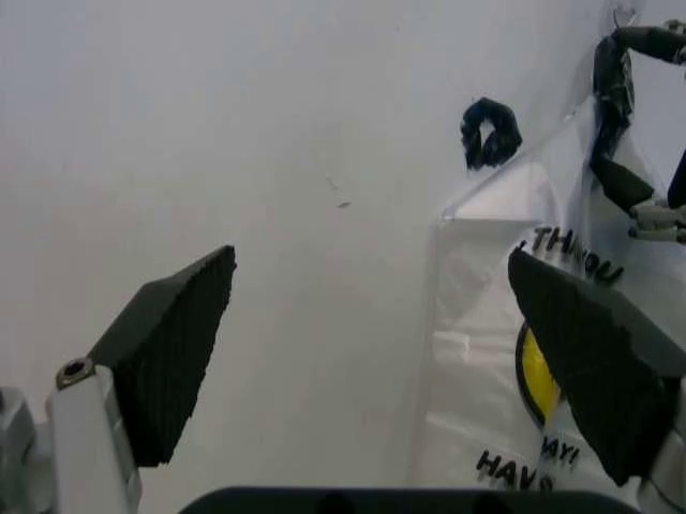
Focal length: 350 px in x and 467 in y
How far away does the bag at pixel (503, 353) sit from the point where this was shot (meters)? It's roughly 0.320 m from the lens.
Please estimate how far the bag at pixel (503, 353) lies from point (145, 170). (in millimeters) Roughly 364 mm.
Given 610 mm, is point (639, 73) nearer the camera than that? yes
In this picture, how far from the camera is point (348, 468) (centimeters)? The camera is 39.3 cm from point (348, 468).
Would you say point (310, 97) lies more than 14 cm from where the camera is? yes
